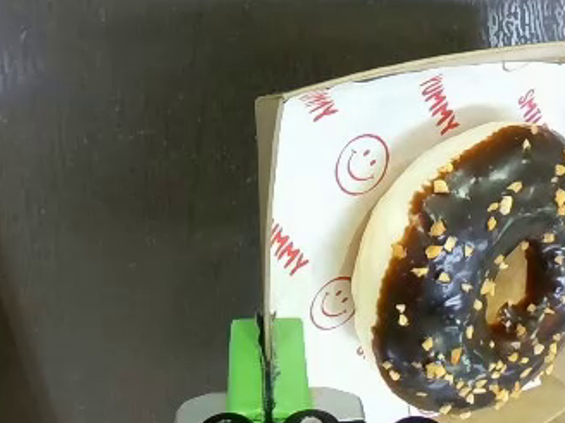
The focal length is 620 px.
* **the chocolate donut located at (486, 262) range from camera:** 6.2 inches.
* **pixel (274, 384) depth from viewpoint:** 4.9 inches.
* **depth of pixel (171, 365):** 11.0 inches.
